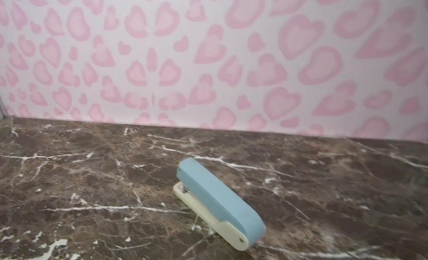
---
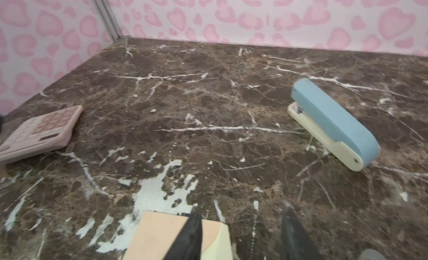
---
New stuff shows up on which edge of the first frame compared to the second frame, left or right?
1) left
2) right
2
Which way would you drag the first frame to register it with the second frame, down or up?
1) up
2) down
1
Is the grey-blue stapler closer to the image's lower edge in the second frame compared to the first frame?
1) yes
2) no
2
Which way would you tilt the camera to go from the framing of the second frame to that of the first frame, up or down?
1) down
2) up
2
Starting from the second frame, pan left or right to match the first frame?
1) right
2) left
1
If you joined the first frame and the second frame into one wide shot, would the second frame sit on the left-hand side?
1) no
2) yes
2
